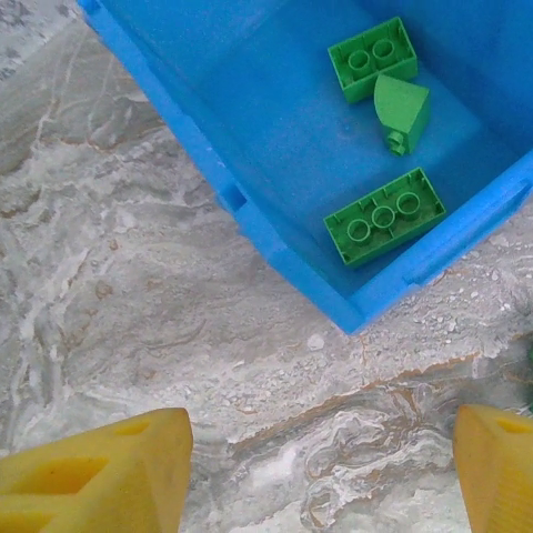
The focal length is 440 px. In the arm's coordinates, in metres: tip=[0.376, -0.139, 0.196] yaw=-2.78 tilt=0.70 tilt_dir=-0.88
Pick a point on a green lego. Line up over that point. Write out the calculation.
Green lego: at (381, 50)
Spot straight below the gripper: (399, 386)
Offset right in the image ~ 0.001 m
Offset up in the image ~ 0.205 m
Image right, in the arm's axes = (cos(yaw), sin(yaw)) = (cos(-2.78), sin(-2.78)) = (-0.935, -0.354)
Image up, in the arm's axes = (-sin(yaw), cos(yaw)) = (0.354, -0.935)
Move = offset right * image right + offset up * image up = 0.001 * (-0.935, -0.354) + 0.205 * (0.354, -0.935) = (0.072, -0.192) m
Target = tip + move = (0.376, -0.139) + (0.072, -0.192) = (0.448, -0.331) m
Length of the move = sqrt(0.072**2 + (-0.192)**2) = 0.205 m
Lined up before moving (within 0.02 m)? 0.205 >= 0.02, so no
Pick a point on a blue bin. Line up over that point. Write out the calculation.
Blue bin: at (529, 78)
Spot straight below the gripper: (399, 386)
Offset right in the image ~ 0.071 m
Offset up in the image ~ 0.140 m
Image right, in the arm's axes = (cos(yaw), sin(yaw)) = (cos(-2.78), sin(-2.78)) = (-0.935, -0.354)
Image up, in the arm's axes = (-sin(yaw), cos(yaw)) = (0.354, -0.935)
Move = offset right * image right + offset up * image up = 0.071 * (-0.935, -0.354) + 0.140 * (0.354, -0.935) = (-0.017, -0.156) m
Target = tip + move = (0.376, -0.139) + (-0.017, -0.156) = (0.359, -0.295) m
Length of the move = sqrt((-0.017)**2 + (-0.156)**2) = 0.157 m
Lined up before moving (within 0.02 m)? 0.157 >= 0.02, so no
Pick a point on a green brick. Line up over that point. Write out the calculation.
Green brick: at (399, 211)
Spot straight below the gripper: (399, 386)
Offset right in the image ~ 0.007 m
Offset up in the image ~ 0.098 m
Image right, in the arm's axes = (cos(yaw), sin(yaw)) = (cos(-2.78), sin(-2.78)) = (-0.935, -0.354)
Image up, in the arm's axes = (-sin(yaw), cos(yaw)) = (0.354, -0.935)
Move = offset right * image right + offset up * image up = 0.007 * (-0.935, -0.354) + 0.098 * (0.354, -0.935) = (0.028, -0.094) m
Target = tip + move = (0.376, -0.139) + (0.028, -0.094) = (0.404, -0.233) m
Length of the move = sqrt(0.028**2 + (-0.094)**2) = 0.098 m
Lined up before moving (within 0.02 m)? 0.098 >= 0.02, so no
